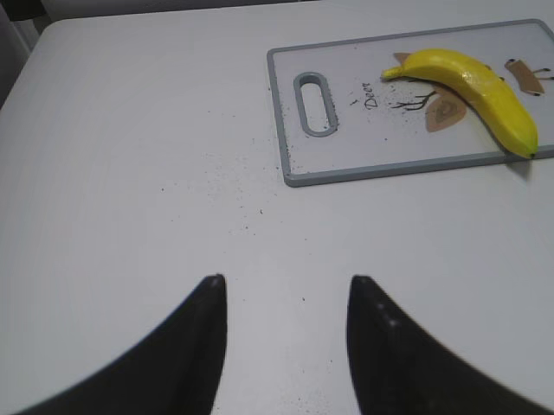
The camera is 13.2 inches above the tabletop.
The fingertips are 8.7 inches off the tabletop.
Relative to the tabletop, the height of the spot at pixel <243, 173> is 0.0 inches.
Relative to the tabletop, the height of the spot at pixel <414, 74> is 0.7 inches.
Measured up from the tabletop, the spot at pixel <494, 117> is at 1.1 inches.
